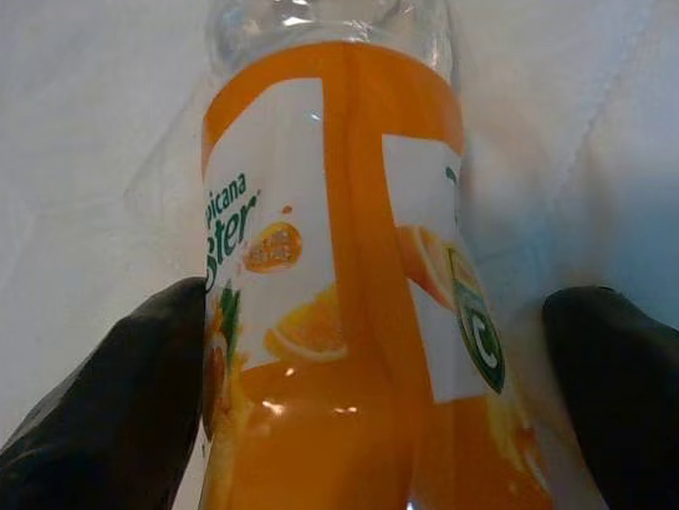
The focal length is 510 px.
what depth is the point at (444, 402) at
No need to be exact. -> ~7 centimeters
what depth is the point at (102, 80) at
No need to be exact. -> ~15 centimeters
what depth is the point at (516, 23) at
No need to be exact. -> ~11 centimeters
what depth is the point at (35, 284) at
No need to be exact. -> ~15 centimeters
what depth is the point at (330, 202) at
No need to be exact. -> ~7 centimeters
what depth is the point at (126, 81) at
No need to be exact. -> ~14 centimeters
